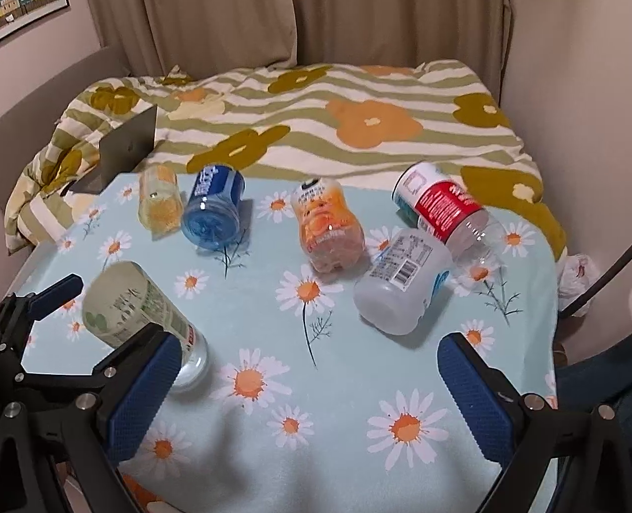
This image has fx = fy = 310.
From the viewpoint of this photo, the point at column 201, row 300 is 298 mm away.
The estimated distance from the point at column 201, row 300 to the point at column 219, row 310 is 26 mm.
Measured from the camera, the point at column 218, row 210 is 301 mm away.
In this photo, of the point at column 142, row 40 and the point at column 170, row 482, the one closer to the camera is the point at column 170, row 482.
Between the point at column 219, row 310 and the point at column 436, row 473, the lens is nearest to the point at column 436, row 473.
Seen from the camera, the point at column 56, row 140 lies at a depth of 835 mm.
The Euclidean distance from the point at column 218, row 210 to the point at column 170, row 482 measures 266 mm.
